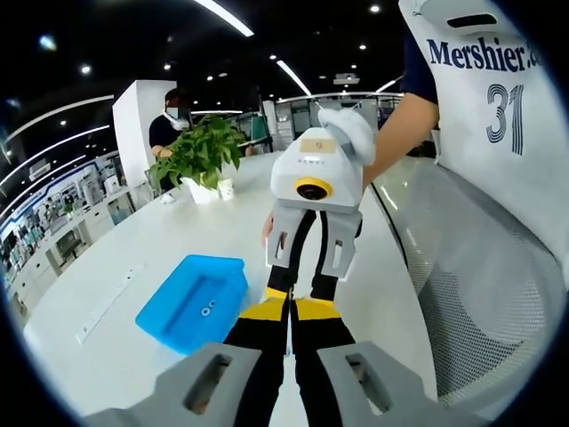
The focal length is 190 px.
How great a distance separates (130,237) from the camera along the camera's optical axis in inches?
21.07

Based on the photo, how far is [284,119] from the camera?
4921 millimetres

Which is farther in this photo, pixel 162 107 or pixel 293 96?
pixel 293 96

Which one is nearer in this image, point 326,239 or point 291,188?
point 291,188

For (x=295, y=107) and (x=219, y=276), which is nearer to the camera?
(x=219, y=276)

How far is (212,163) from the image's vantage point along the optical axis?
1.991 feet

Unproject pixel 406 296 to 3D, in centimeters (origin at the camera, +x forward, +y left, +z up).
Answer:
(21.5, -17.3, -11.9)

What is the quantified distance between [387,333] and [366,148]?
0.702 feet

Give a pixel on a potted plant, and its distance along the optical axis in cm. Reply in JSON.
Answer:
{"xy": [197, 156], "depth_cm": 57.5}

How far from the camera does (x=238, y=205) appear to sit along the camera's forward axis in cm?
63.3

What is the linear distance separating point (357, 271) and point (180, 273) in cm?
29.9

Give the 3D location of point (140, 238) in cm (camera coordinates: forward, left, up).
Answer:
(50.7, 52.0, -8.5)

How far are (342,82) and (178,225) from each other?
5375 millimetres

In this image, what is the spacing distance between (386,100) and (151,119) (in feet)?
18.91

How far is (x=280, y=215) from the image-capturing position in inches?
7.22

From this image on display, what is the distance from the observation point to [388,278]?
254 millimetres

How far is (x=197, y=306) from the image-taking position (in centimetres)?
25.5

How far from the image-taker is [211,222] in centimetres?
53.8
